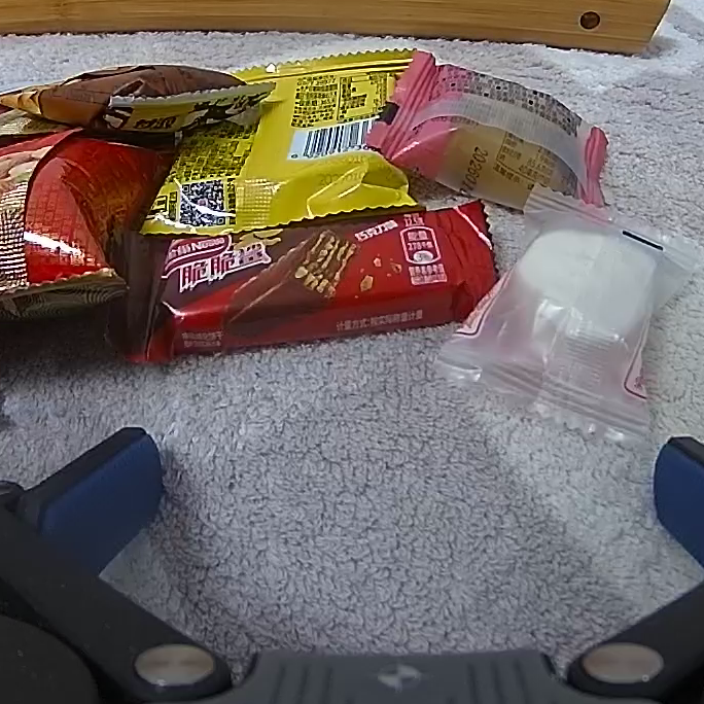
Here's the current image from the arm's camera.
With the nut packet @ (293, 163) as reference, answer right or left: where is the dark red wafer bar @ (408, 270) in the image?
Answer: Right
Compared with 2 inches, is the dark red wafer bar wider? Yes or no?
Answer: No
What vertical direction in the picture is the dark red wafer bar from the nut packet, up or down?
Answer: Down
